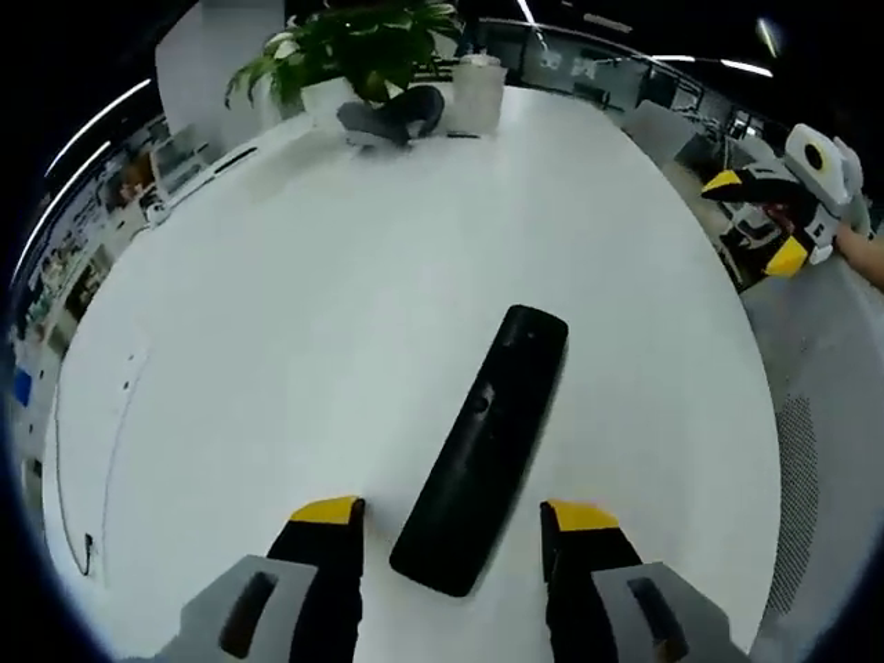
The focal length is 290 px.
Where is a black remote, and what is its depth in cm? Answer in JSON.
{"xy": [464, 500], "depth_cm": 11.2}
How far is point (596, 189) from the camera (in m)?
0.28
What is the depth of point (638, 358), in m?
0.16
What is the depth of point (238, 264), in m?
0.21
